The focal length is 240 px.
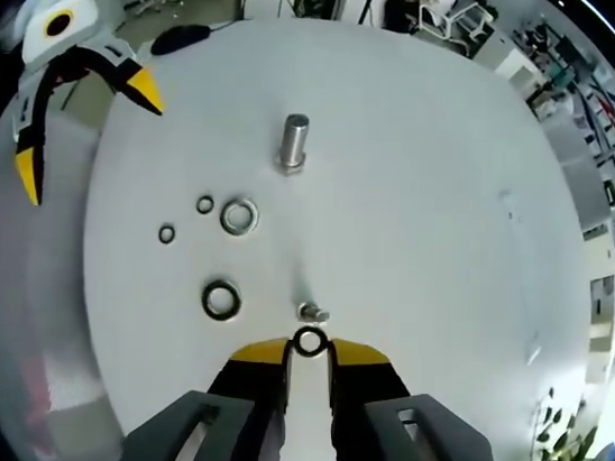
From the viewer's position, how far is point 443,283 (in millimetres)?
229

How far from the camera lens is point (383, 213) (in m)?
0.240

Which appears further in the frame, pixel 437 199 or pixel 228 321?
pixel 437 199

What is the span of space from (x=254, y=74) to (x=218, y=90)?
0.057 m

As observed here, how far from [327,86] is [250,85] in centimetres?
10.3

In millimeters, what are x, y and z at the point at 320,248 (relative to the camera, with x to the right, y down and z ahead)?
(12, 16, 217)

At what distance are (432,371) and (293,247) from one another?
0.662 ft

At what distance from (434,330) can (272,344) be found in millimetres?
201

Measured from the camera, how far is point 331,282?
0.210m

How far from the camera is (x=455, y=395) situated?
19.2 cm

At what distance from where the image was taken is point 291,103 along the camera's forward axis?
0.265 meters

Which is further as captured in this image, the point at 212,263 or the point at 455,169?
the point at 455,169

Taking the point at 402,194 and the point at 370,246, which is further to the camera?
the point at 402,194

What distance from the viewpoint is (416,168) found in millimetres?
268

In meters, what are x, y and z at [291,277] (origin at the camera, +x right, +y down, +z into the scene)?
(-0.014, 0.041, 0.205)

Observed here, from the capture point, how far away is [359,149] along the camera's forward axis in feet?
0.852

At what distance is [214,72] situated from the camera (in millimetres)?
268
